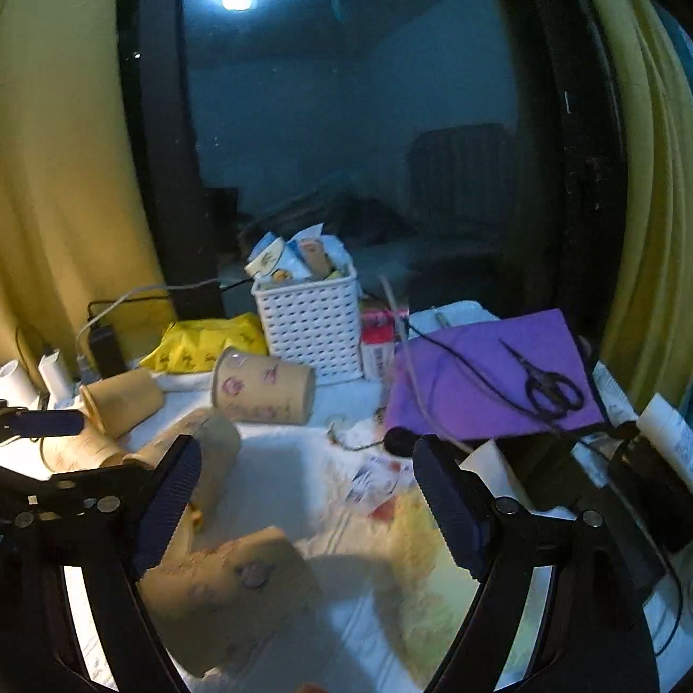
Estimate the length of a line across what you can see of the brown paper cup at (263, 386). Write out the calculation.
True size ≈ 6.0 cm
Opposite edges: (255, 421), (270, 356)
Apparent size = √((270 - 255)² + (421 - 356)²) = 67 px
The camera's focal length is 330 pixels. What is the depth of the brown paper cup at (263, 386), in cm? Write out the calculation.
Depth = focal length × true size / apparent size = 330 × 6.0 / 67 = 29.6 cm
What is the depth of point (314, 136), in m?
0.413
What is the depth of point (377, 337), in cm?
32.2
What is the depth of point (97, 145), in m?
0.247
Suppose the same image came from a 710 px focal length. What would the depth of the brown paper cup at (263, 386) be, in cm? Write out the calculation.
Depth = focal length × true size / apparent size = 710 × 6.0 / 67 = 63.6 cm
